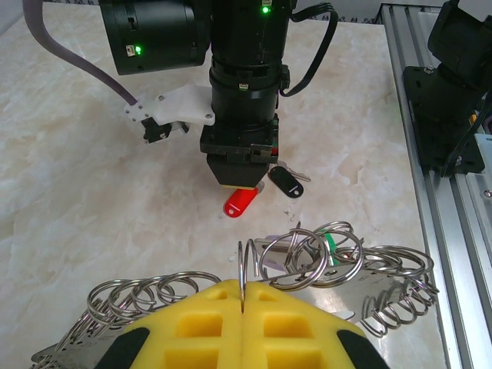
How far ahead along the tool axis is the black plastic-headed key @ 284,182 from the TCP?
Around 0.252m forward.
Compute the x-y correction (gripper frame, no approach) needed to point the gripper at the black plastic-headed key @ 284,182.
Go 0.049m right and 0.079m down.
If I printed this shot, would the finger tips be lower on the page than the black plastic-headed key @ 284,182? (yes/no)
Yes.
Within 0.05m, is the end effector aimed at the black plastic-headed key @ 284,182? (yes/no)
no
